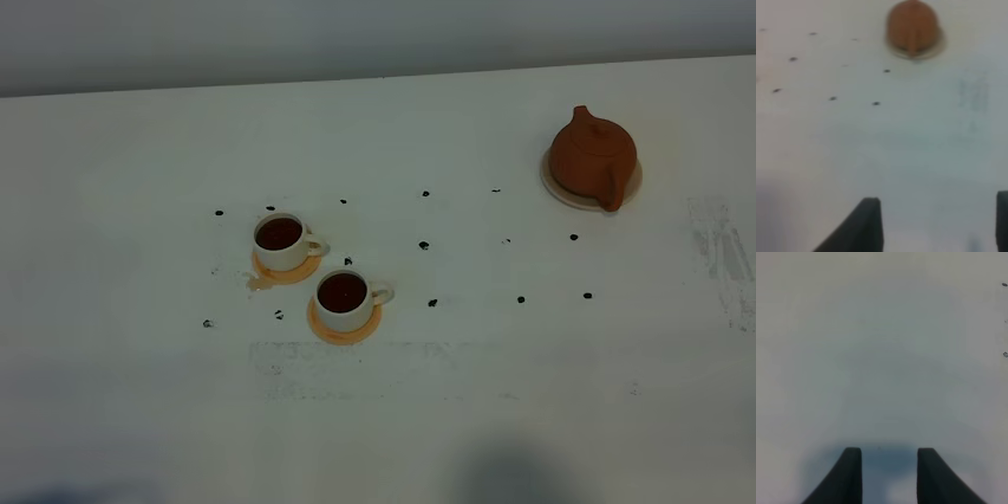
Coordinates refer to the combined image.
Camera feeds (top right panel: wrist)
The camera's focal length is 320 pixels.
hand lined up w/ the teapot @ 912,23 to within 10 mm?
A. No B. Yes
A
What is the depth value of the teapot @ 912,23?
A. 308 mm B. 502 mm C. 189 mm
B
